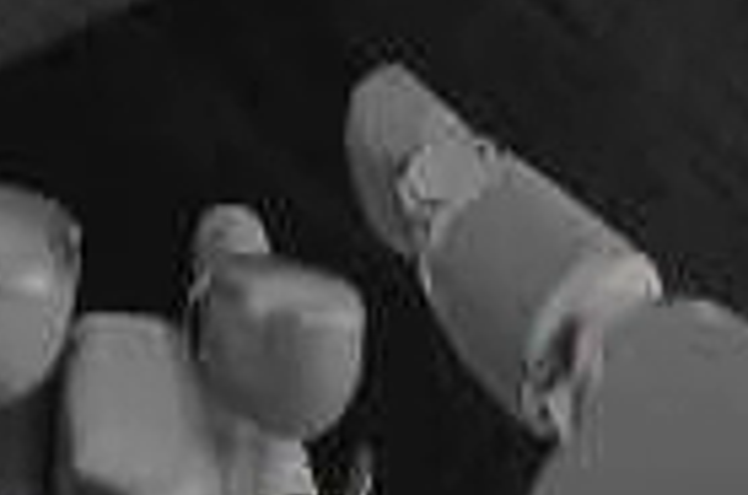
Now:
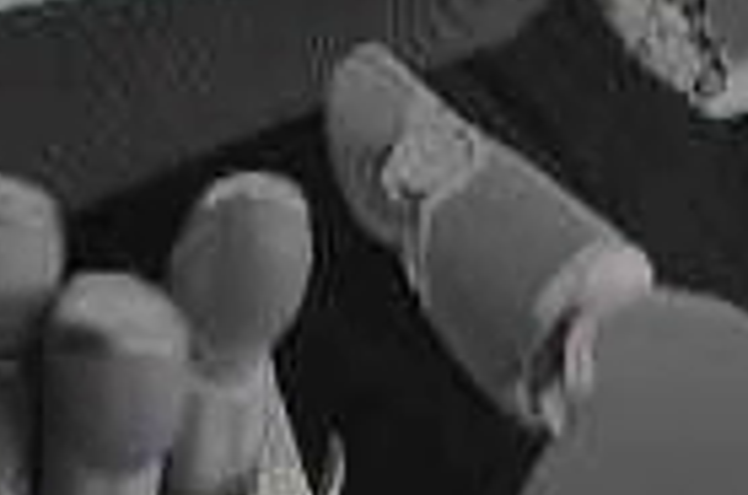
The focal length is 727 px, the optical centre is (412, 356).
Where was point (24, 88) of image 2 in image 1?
out of view
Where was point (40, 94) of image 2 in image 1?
out of view
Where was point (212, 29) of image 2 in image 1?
out of view
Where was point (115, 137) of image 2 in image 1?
out of view
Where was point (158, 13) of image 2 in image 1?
out of view
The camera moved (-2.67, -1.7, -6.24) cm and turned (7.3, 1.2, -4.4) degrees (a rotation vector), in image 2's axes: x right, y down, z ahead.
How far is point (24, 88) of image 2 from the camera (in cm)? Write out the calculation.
Match in image 1: out of view, so can't triangulate
Depth by eye: about 24.0 cm
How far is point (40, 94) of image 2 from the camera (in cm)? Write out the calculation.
Match in image 1: out of view, so can't triangulate
Depth by eye: about 25.1 cm
